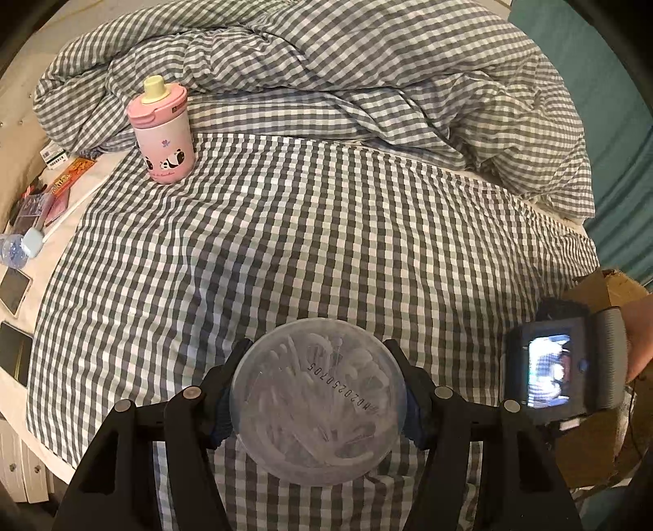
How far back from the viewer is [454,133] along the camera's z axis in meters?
0.342

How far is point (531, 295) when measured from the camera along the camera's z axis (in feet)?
0.909

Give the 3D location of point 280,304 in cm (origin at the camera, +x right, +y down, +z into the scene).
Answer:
(-3.6, 2.4, 23.9)

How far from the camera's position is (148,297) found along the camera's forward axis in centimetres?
22.9

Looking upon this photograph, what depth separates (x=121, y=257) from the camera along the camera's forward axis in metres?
0.241

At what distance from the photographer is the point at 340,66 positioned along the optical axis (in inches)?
9.93

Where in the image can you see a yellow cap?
[155, 90]

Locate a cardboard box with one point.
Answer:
(604, 294)

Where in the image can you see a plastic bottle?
(16, 249)

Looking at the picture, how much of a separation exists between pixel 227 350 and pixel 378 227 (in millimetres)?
218

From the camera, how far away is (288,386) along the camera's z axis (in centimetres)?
7.7

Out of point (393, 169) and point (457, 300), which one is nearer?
point (457, 300)

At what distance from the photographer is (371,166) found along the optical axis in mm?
346

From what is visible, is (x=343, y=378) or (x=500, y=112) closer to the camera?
(x=343, y=378)

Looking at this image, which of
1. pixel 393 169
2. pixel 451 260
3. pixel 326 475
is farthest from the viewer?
pixel 393 169

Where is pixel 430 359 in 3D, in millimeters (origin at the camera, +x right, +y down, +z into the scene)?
(115, 81, 229)

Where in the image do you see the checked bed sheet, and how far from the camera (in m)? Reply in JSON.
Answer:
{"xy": [327, 229], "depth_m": 0.286}

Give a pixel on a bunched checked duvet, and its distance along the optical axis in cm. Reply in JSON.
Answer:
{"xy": [347, 70], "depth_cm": 25.8}

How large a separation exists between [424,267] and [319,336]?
0.233 m

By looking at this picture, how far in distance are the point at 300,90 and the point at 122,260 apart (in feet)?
1.152

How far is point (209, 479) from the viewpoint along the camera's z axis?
0.134ft

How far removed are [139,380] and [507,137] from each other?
0.582 metres
